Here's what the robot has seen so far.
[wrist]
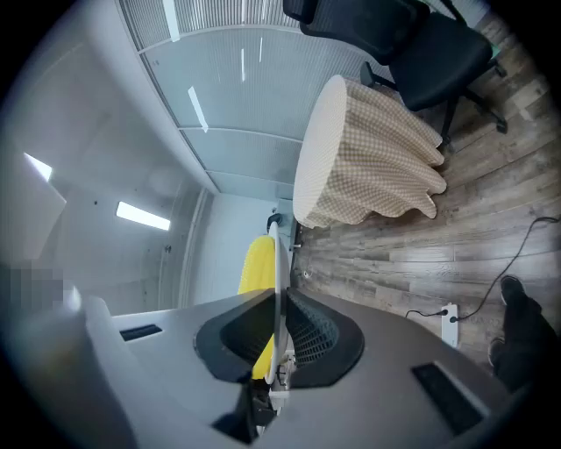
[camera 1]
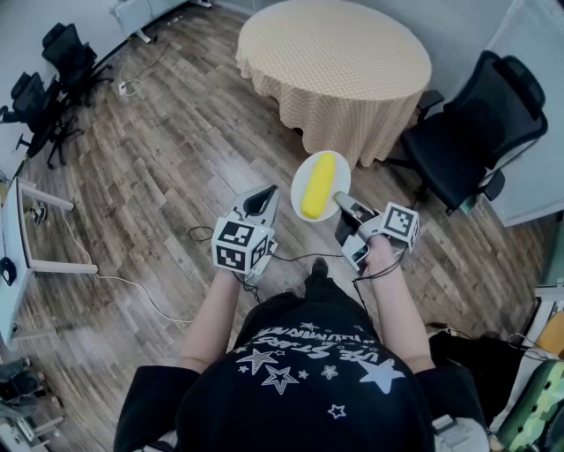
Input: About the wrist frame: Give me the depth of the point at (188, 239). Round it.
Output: 277 cm
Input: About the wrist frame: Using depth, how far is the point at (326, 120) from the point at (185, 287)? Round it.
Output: 391 cm
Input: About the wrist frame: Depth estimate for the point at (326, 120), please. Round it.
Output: 59 cm
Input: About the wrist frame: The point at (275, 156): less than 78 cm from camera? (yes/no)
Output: No
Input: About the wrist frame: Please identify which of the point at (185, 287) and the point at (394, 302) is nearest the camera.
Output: The point at (394, 302)
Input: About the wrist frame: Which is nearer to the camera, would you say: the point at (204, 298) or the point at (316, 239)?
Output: The point at (316, 239)
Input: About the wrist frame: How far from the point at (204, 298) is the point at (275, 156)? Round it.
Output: 380 cm
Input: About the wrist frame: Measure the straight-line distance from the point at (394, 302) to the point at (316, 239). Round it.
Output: 172 cm
